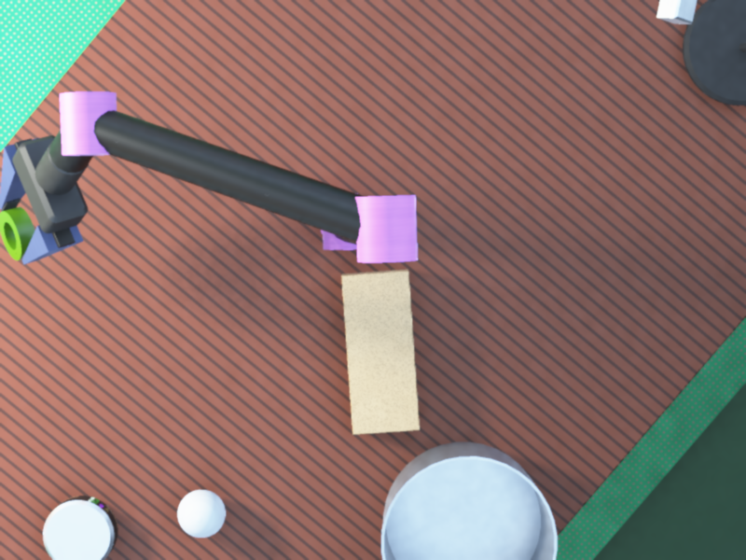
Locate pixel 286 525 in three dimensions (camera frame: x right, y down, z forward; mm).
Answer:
(-105, 297, 1756)

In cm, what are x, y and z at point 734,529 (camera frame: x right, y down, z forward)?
(49.1, 33.9, 196.5)

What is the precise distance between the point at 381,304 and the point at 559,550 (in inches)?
34.30

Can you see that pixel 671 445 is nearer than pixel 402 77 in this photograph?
No

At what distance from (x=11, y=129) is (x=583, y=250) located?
1.072 meters

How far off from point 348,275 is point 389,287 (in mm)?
50

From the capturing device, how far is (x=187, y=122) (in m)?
1.729

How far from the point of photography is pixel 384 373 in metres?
1.705

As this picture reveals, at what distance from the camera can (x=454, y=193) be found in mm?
1733

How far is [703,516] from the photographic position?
2102 mm

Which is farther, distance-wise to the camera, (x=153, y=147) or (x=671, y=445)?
(x=671, y=445)

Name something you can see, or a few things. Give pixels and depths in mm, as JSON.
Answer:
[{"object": "box", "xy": [380, 352], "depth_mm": 1703}, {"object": "ball", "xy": [201, 513], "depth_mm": 1699}]

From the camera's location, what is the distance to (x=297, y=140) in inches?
68.10

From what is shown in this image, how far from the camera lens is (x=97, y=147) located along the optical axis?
4.349 feet

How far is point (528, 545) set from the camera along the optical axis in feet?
5.752

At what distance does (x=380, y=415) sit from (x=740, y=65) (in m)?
0.592

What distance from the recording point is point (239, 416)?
1.749 meters

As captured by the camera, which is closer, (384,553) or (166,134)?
(166,134)
